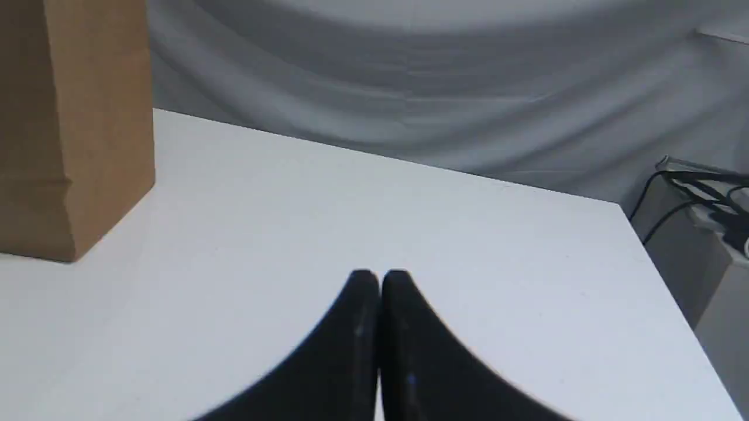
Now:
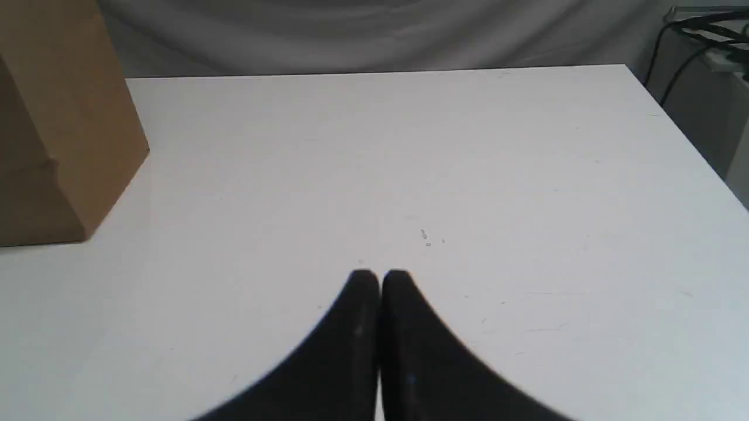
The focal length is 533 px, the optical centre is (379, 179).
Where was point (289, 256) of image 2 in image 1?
[272, 323]
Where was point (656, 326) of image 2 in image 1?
out of view
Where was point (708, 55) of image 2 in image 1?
[693, 209]
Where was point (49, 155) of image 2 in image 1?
[66, 172]
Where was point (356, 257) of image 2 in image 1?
hidden
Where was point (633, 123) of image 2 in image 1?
[619, 263]
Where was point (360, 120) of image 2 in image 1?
[363, 200]
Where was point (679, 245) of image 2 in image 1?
[650, 395]
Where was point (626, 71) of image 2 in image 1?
[619, 211]
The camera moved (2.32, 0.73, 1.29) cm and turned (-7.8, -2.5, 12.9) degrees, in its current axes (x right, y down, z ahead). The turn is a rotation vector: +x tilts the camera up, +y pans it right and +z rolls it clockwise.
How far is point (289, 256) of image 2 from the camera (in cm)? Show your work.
Match in image 1: (272, 323)
Lens distortion: small
With the camera's turn undone = (272, 323) rotated by (7.8, 2.5, -12.9) degrees = (324, 264)
Shift in x = 324 - 289 = 35 px
Pixels from centre = 324 - 379 = -55 px
Depth = (focal length * move right - pixels from centre * move ahead) / shift = (533 * 2.32 - (-55) * 1.29) / 35 = (1236.56 - (-70.95)) / 35 = 1307.51 / 35 = 37.4 cm
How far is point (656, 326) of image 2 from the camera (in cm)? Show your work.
Match in image 1: out of view, so can't triangulate
Estimated depth: about 30.7 cm
